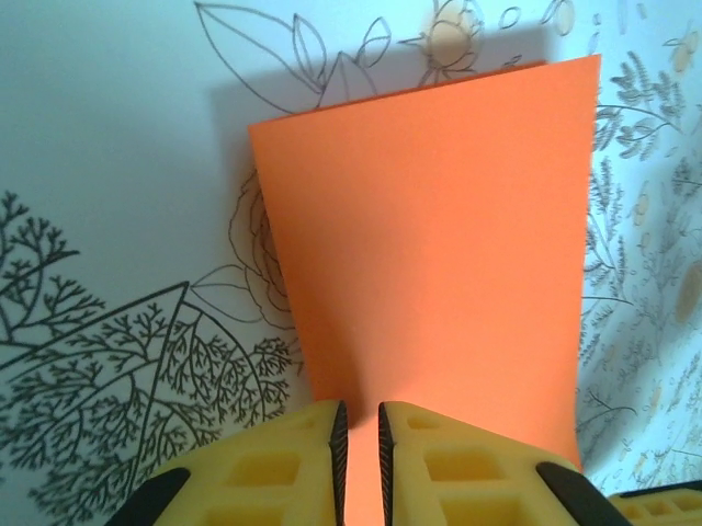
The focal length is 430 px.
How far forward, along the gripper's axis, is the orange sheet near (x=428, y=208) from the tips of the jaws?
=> 2.8 cm
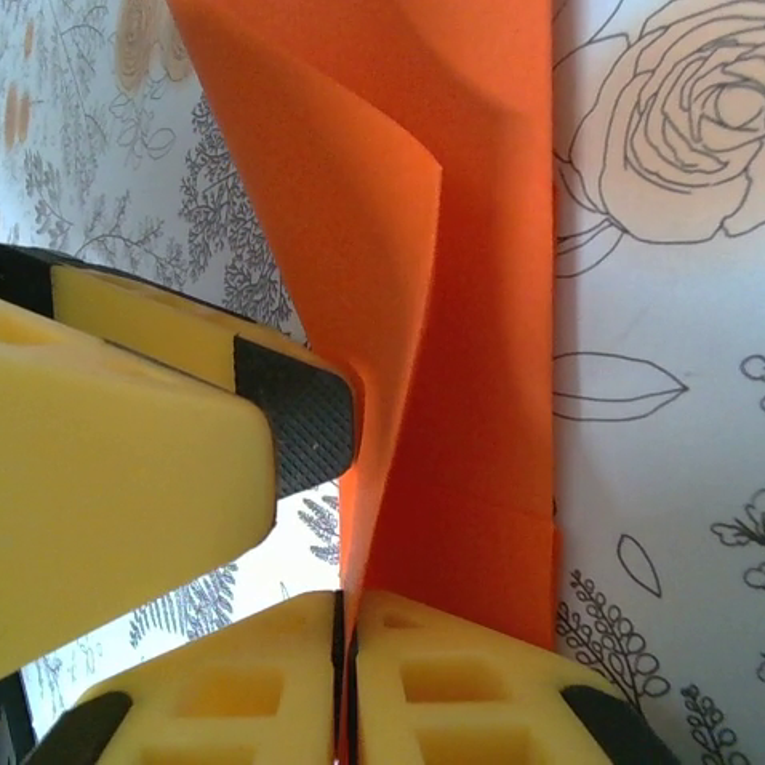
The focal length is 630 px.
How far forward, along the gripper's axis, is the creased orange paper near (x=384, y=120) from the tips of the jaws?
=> 3.2 cm
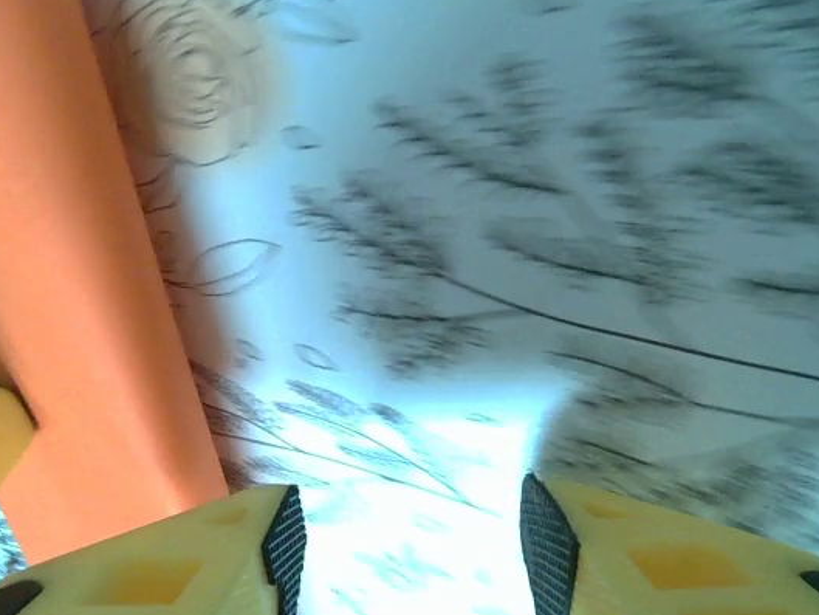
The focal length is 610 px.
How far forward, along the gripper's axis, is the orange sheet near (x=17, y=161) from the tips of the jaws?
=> 2.8 cm
